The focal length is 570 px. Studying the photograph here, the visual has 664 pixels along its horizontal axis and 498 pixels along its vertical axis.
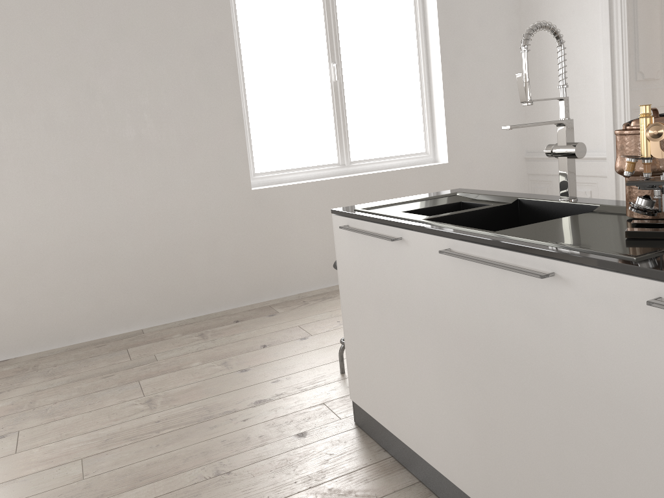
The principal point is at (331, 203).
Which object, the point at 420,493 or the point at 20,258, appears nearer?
the point at 420,493

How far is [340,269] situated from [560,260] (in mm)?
1114

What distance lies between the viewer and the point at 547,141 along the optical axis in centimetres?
501

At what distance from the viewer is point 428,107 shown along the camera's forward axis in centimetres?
493

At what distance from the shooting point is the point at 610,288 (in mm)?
1121

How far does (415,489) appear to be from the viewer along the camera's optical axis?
1.88 m

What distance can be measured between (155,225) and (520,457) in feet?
9.76

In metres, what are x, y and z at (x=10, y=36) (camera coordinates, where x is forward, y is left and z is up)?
(3.41, 1.92, 0.99)

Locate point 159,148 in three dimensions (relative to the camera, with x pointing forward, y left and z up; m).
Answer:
(3.83, 1.15, 0.36)

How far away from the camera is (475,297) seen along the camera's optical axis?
1504 millimetres

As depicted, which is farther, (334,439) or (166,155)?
(166,155)

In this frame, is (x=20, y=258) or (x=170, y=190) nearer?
(x=20, y=258)

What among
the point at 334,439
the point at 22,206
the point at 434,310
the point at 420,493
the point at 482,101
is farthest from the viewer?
the point at 482,101

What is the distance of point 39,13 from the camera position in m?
3.47

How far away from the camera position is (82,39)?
3.59 meters

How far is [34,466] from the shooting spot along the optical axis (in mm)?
2250

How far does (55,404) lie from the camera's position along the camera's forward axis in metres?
2.80

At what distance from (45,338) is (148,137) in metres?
1.43

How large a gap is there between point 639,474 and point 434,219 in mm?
930

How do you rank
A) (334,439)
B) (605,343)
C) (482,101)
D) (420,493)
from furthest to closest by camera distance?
(482,101), (334,439), (420,493), (605,343)

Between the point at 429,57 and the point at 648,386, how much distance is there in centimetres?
414

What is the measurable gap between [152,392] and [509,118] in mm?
3770

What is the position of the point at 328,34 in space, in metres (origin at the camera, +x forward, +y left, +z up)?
(4.49, 0.03, 1.32)
